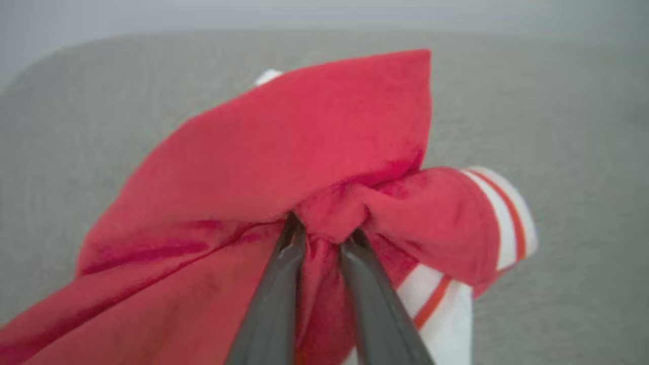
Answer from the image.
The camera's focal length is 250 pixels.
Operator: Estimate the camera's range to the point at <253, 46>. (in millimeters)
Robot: 217
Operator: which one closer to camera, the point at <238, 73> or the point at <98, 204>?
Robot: point at <98, 204>
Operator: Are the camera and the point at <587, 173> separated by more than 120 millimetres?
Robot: yes
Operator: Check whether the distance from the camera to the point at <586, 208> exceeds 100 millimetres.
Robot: yes
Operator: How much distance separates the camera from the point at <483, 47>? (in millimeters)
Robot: 221
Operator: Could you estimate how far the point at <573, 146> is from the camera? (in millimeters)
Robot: 175
